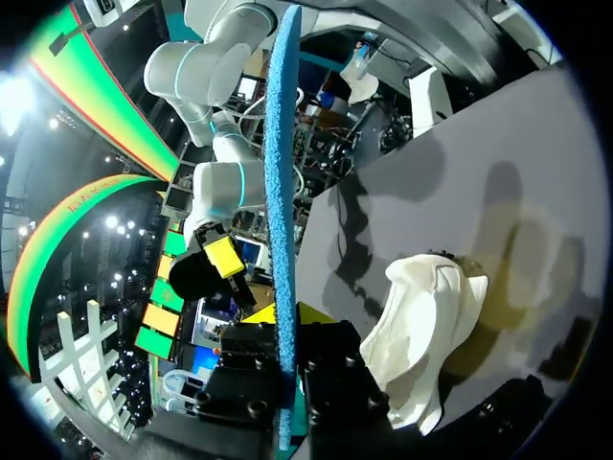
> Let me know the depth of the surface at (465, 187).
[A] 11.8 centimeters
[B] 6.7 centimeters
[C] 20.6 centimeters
[C]
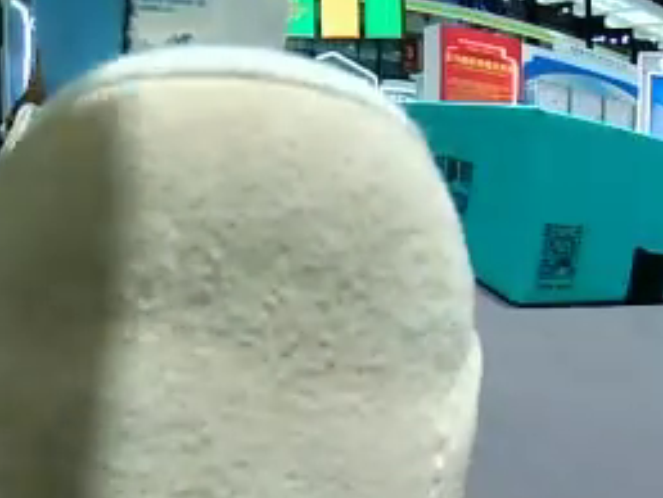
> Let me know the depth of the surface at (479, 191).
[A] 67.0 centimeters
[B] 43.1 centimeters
[B]
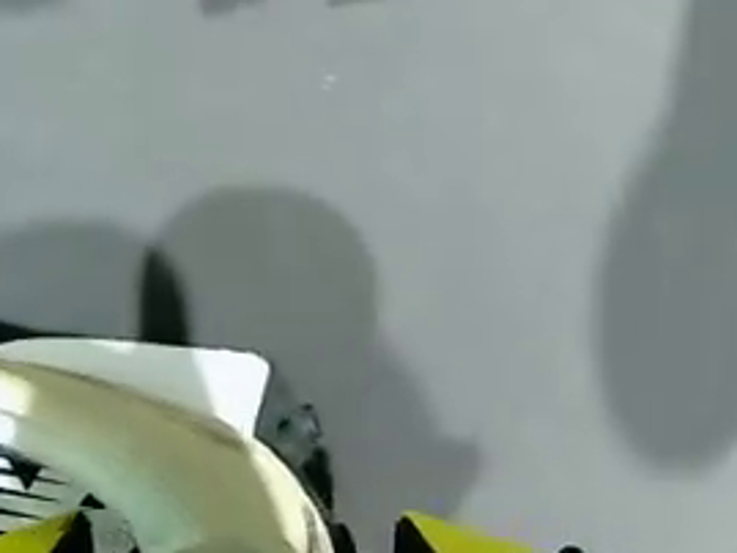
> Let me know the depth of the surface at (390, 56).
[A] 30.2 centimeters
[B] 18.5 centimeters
[B]
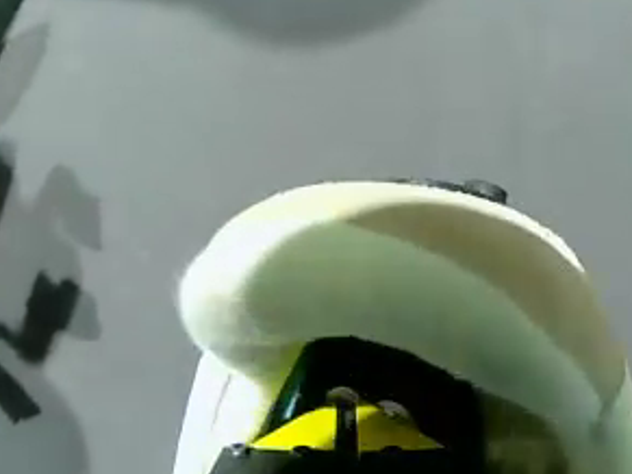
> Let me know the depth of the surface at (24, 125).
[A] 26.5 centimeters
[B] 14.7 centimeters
[A]
